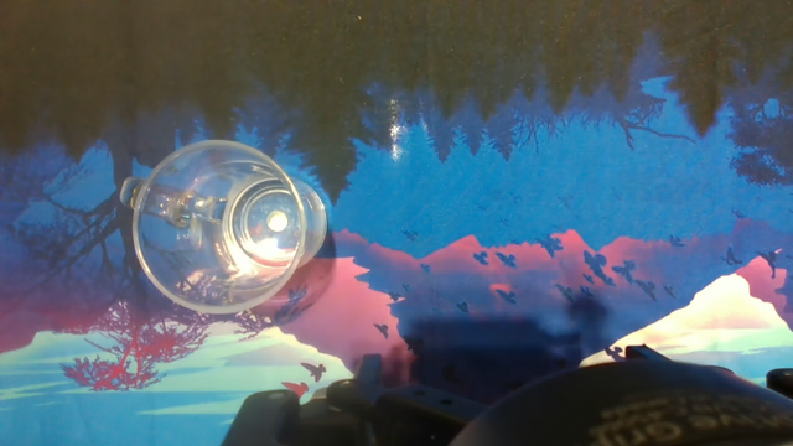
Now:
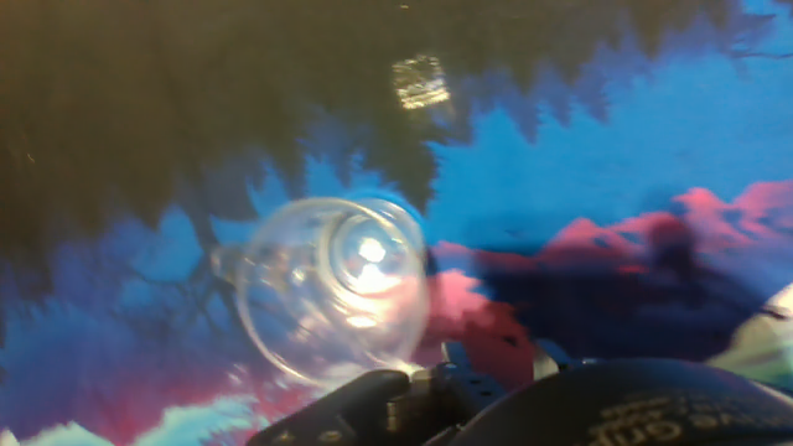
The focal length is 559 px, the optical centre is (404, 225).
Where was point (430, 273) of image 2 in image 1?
[327, 255]
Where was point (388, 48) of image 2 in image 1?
[336, 48]
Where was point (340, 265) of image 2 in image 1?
[243, 227]
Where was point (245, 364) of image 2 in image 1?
[129, 302]
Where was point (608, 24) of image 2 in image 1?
[526, 76]
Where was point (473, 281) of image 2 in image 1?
[363, 270]
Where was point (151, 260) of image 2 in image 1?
[64, 185]
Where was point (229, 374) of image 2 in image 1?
[110, 309]
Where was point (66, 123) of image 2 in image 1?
[19, 39]
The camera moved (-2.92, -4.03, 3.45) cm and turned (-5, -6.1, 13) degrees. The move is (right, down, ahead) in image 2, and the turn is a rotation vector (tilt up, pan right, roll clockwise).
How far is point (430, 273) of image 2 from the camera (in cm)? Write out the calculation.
Same point in image 1: (327, 255)
Lens distortion: small
With the camera's turn undone = (327, 255) rotated by (5, 6.1, -13) degrees = (390, 216)
Shift in y = 216 - 273 = -57 px
Pixels from centre = 216 - 225 = -9 px
Depth = (focal length * move down - pixels from centre * move ahead) / shift = (559 * (-4.03) - (-9) * 3.45) / (-57) = (-2252.77 - (-31.05)) / (-57) = -2221.72 / (-57) = 39.0 cm
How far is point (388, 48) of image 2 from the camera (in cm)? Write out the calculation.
Same point in image 1: (336, 48)
Lens distortion: small
With the camera's turn undone = (336, 48) rotated by (5, 6.1, -13) degrees = (350, 9)
Shift in y = 9 - 48 = -39 px
Pixels from centre = 9 - 225 = -216 px
Depth = (focal length * move down - pixels from centre * move ahead) / shift = (559 * (-4.03) - (-216) * 3.45) / (-39) = (-2252.77 - (-745.2)) / (-39) = -1507.57 / (-39) = 38.7 cm
